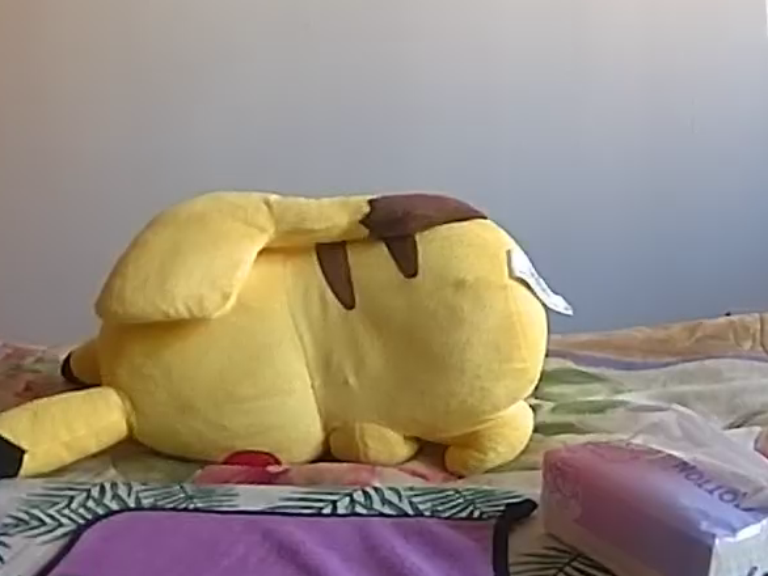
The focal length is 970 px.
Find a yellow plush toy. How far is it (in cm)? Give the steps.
Pixel: (362, 327)
Opposite edges: (261, 194), (263, 451)
Size in pixels = sqrt((263 - 261)**2 + (451 - 194)**2) = 257 px
True size ~ 20.9 cm
Depth = focal length * true size / size in pixels = 970 * 20.9 / 257 = 78.9 cm
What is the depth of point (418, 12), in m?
1.629
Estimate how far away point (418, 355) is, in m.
0.740
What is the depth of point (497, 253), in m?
0.759
